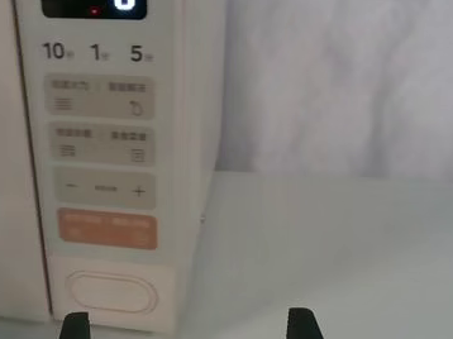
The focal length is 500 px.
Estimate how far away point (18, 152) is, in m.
0.275
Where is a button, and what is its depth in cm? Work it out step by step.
Position in the image: (110, 292)
Edge pixels: (70, 288), (157, 298)
Span in the image = √((157 - 70)² + (298 - 288)²) = 88 px
Actual span ≈ 5.4 cm
Distance = focal length × actual span / span in the image = 500 × 5.4 / 88 = 30.7 cm
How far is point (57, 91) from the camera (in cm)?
25.7
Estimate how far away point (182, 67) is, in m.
0.247
